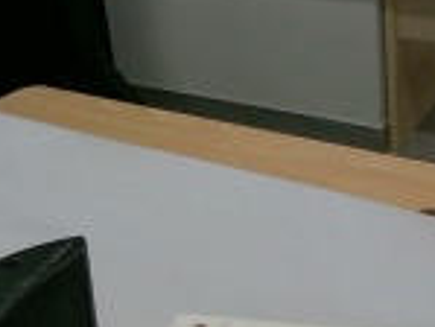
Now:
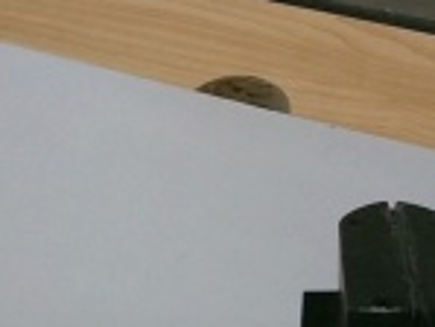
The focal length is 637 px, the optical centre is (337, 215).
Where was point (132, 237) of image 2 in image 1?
[393, 282]
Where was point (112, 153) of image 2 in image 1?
[374, 241]
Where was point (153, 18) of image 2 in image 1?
[377, 175]
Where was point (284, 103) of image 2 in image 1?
out of view
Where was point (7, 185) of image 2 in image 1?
[319, 254]
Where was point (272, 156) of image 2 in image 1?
out of view
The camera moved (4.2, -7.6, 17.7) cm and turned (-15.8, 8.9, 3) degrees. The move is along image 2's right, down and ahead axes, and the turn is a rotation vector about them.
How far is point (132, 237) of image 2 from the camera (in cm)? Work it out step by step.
In image 1: (393, 282)
Lens distortion: small
Corrected for the turn = (393, 282) rotated by (15.8, -8.9, -3) degrees = (292, 104)
Shift in x = 292 - 132 = 160 px
Pixels from centre = 292 - 337 = -45 px
Depth = (focal length × move right - pixels from centre × move ahead) / shift = (637 × 4.2 - (-45) × 17.7) / 160 = (2675.4 - (-796.5)) / 160 = 3471.9 / 160 = 21.7 cm
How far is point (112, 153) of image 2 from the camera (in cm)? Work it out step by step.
In image 1: (374, 241)
Lens distortion: small
Corrected for the turn = (374, 241) rotated by (15.8, -8.9, -3) degrees = (270, 63)
Shift in x = 270 - 112 = 158 px
Pixels from centre = 270 - 337 = -67 px
Depth = (focal length × move right - pixels from centre × move ahead) / shift = (637 × 4.2 - (-67) × 17.7) / 158 = (2675.4 - (-1185.9)) / 158 = 3861.3 / 158 = 24.4 cm
